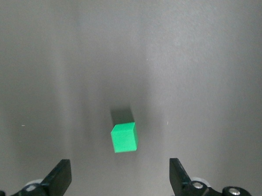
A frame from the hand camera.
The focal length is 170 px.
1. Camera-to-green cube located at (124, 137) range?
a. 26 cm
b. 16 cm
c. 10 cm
a
